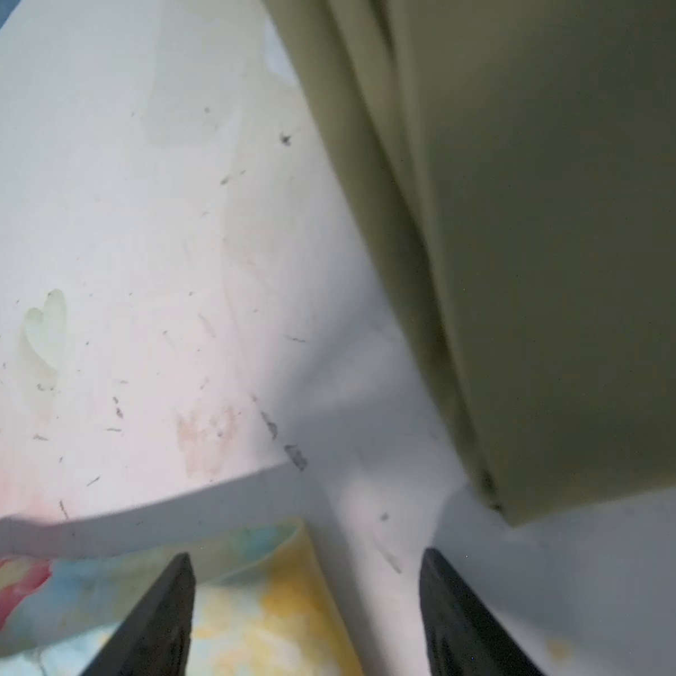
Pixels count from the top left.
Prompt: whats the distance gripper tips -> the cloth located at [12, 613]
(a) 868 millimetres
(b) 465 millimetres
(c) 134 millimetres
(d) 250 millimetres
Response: (c)

